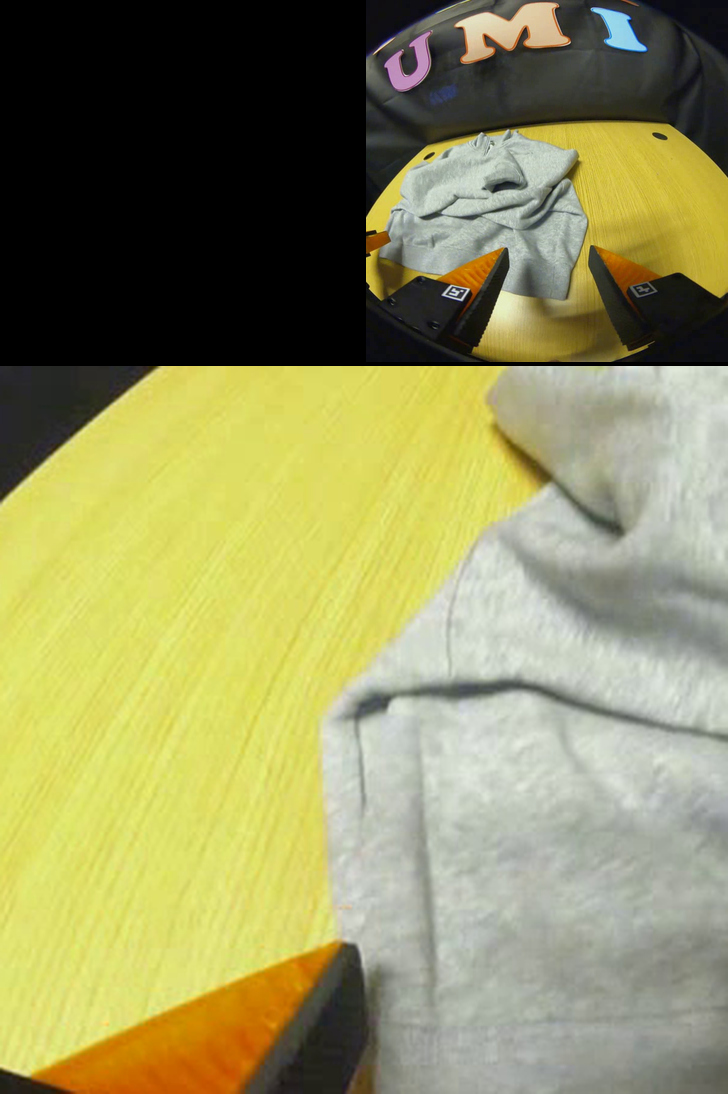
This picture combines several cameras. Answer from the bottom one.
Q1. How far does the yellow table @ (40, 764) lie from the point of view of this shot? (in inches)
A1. 9.5

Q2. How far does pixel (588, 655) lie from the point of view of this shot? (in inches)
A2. 8.7

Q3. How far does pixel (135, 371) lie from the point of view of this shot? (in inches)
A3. 21.5

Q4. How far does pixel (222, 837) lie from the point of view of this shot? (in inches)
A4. 8.5

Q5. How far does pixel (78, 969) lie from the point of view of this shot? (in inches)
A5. 7.6

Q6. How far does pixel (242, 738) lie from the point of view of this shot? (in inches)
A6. 9.4

